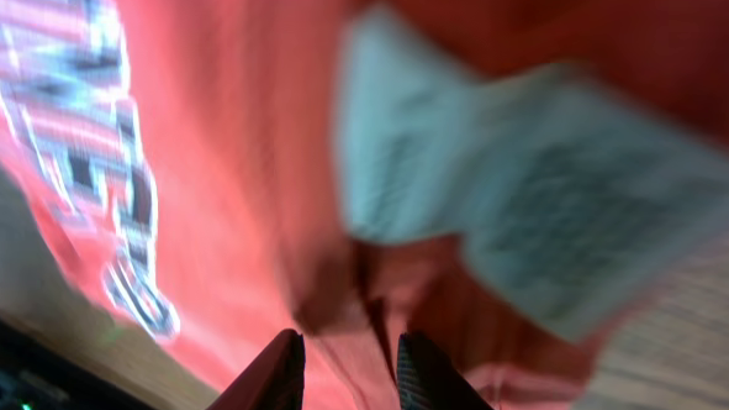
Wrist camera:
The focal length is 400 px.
[request] Camera distance of the surface at (572, 382)? A rough figure will do. Spell it out.
[reply] fourteen centimetres
[request] Relative to the camera, is the surface at (336, 279) nearer than the surface at (453, 205)?
[reply] nope
[request] Tell me the distance from the viewpoint to the pale printed label at pixel (514, 219). A rough figure will do. Spell it out.
[reply] twelve centimetres
[request] Distance of the surface at (701, 229) from the lens? A rough figure will do. Spell it out.
[reply] eleven centimetres
[request] Give me the range from the camera to the surface at (443, 258). A rough figure will do. Spell it out.
[reply] thirteen centimetres
[request] Work out how far the surface at (477, 54) is from the camera's viewpoint. A rough figure will do. Spell it out.
[reply] ten centimetres
